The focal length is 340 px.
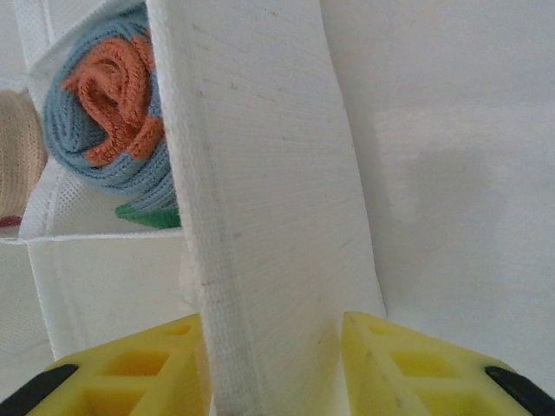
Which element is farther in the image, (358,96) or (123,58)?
(358,96)

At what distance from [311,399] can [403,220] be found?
0.290 ft

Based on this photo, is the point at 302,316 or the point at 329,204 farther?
the point at 329,204

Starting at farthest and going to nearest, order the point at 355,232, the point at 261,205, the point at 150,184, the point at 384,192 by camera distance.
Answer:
the point at 384,192, the point at 355,232, the point at 150,184, the point at 261,205

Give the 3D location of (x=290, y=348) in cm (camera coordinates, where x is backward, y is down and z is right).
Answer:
(-6.8, 2.8, 0.3)

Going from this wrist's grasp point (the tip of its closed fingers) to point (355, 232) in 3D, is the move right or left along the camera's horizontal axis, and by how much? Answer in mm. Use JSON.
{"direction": "right", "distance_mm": 25}

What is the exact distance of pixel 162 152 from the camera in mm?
83

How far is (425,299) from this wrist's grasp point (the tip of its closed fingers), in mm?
75

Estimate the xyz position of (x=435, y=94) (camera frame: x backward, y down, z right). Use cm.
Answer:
(-13.1, -4.4, 6.2)

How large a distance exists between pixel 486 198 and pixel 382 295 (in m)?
0.056

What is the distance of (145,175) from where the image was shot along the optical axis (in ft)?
0.280

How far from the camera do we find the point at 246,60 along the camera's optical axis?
0.067 meters

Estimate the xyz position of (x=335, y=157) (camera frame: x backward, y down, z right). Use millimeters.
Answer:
(-107, -16, 19)

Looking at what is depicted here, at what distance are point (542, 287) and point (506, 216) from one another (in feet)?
0.092

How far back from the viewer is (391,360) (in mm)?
66

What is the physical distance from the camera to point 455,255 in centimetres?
13.3

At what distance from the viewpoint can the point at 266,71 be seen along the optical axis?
7.3 centimetres

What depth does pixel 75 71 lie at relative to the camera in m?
0.083

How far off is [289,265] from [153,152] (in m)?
0.043

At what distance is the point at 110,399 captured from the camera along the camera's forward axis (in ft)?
0.196

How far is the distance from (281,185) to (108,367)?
0.049m

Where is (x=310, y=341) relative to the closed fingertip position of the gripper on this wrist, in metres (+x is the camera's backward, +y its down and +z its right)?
(0.018, -0.004, 0.006)

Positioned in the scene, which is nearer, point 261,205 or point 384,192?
point 261,205

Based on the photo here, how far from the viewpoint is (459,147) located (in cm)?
13.0

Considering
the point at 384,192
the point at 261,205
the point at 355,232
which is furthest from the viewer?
the point at 384,192

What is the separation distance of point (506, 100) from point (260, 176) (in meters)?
0.108

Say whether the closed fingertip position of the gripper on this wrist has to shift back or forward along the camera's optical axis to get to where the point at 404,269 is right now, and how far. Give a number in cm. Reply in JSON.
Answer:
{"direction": "forward", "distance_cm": 4.8}
